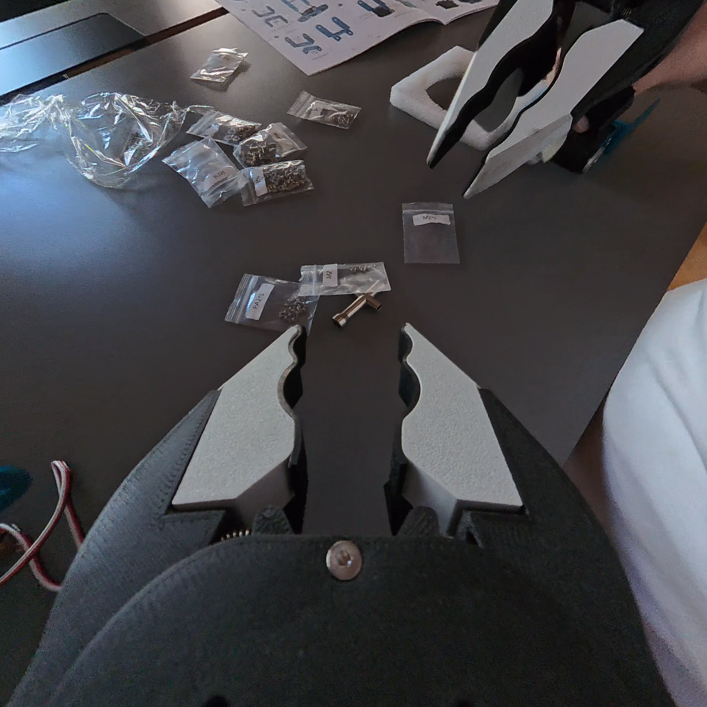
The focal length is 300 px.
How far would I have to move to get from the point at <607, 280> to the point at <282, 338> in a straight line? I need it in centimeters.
It's about 24 cm.
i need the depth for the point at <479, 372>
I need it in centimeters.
I'd estimate 19 cm.
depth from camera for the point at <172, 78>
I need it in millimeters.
It's 322 mm away.
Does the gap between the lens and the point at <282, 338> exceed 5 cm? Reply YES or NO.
YES
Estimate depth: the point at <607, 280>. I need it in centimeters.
The point at <607, 280> sits about 22 cm away.
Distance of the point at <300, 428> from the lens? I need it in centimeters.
Close to 8 cm.
